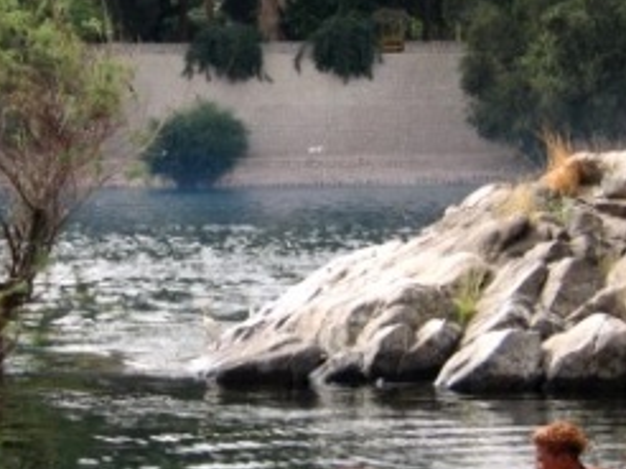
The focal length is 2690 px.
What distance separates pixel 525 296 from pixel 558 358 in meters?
1.56

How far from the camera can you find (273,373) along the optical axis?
28.9m

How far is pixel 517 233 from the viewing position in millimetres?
30611

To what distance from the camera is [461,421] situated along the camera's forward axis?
993 inches

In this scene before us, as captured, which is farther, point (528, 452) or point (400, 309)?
point (400, 309)

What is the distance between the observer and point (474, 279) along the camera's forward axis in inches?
1170

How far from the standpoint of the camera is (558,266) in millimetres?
28969

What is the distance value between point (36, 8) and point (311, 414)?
5968 mm

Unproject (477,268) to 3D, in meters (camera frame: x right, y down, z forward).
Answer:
(1.82, 0.38, 29.89)

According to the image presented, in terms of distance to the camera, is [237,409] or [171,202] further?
[171,202]

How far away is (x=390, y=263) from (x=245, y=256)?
60.1 feet

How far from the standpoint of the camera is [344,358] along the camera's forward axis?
28736 millimetres

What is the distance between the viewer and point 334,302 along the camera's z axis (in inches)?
1211

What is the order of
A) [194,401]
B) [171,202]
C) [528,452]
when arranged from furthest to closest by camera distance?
[171,202], [194,401], [528,452]

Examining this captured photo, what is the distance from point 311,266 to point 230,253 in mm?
4265

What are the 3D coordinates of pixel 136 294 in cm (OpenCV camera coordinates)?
(-271, 92, 4125)

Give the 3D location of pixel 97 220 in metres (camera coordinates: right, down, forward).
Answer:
(-5.14, -0.33, 64.16)

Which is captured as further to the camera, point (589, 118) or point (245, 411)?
point (589, 118)

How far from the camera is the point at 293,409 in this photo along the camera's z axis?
26500mm

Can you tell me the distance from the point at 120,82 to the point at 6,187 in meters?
1.87

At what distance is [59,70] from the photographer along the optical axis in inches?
1116

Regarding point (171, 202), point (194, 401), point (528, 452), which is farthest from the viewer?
point (171, 202)

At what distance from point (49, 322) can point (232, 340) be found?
6130 millimetres
